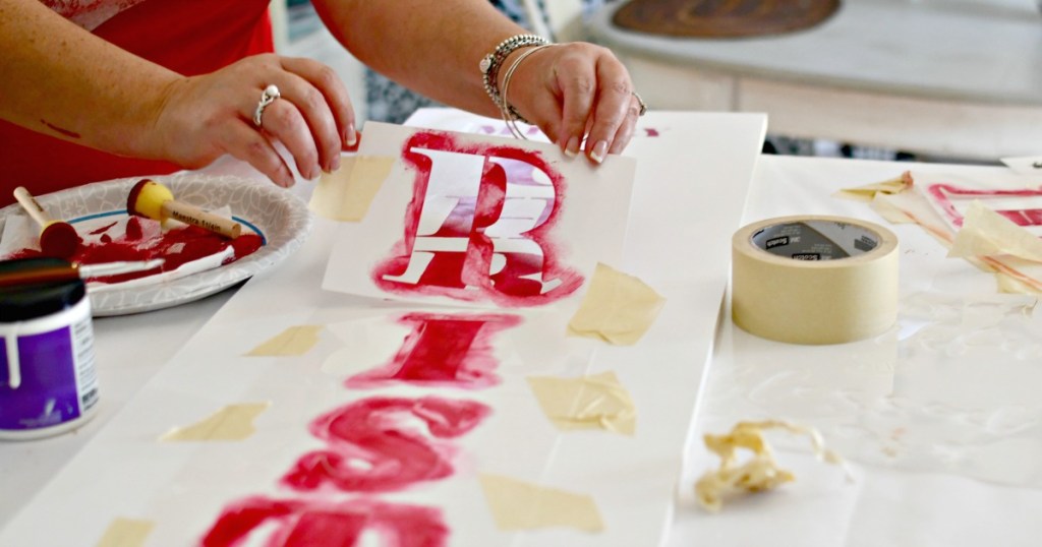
Say how far the foam pouncer brush @ (175, 209) is from the beaded bracelet @ (497, 62).
(A) 55cm
(B) 28cm
Answer:
B
Measure the silver bangle bracelet @ (507, 86) for me, longest side.
Answer:
6cm
The beaded bracelet @ (497, 62) less wide than 9.1cm?
(A) Yes
(B) No
Answer:
A
What depth would a depth sensor at the camera report for the beaded bracelet @ (497, 62)?
(A) 196cm
(B) 127cm
Answer:
B
What's the z-distance of the foam pouncer brush @ (175, 209) from the camera?
(A) 227cm
(B) 58cm
(C) 114cm
(D) 449cm
Answer:
C
